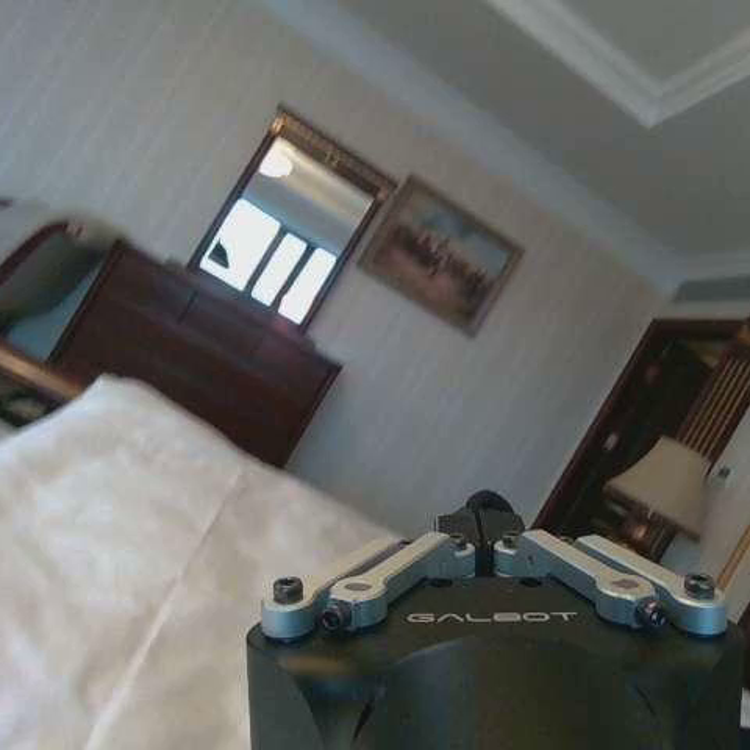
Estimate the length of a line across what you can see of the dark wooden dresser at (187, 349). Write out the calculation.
True size ≈ 113.3 cm
Edges: (81, 303), (318, 406)
Size in pixels = √((318 − 81)² + (406 − 303)²) = 258 px
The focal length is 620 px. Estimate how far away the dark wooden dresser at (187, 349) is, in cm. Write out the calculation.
Depth = focal length × true size / size in pixels = 620 × 113.3 / 258 = 272.3 cm
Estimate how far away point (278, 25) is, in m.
3.170
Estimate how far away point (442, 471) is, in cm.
364.9
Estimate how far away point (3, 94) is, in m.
2.923
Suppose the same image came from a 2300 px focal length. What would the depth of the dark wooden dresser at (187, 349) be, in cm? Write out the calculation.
Depth = focal length × true size / size in pixels = 2300 × 113.3 / 258 = 1010.0 cm
